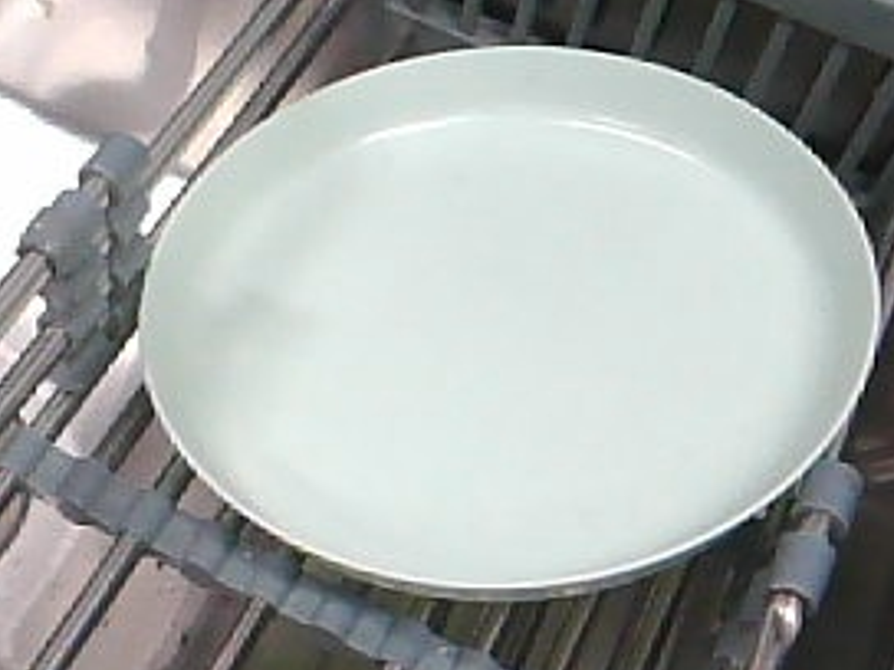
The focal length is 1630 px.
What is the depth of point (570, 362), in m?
0.414
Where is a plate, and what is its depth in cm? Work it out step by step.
Pixel: (507, 320)
Edge pixels: (142, 325), (875, 325)
Size in pixels = 875 - 142 = 733 px
Physical size ≈ 17.7 cm
Distance = focal length * physical size / size in pixels = 1630 * 17.7 / 733 = 39.4 cm
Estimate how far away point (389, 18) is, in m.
0.496
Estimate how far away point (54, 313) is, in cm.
38.0
